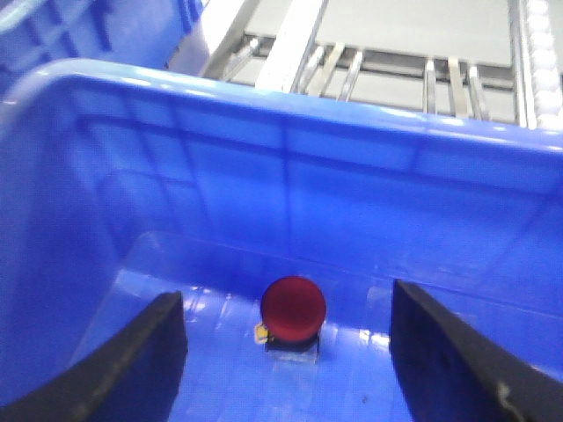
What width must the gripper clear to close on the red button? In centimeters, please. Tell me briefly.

From the image, the width of the red button is estimated at 3.6 cm.

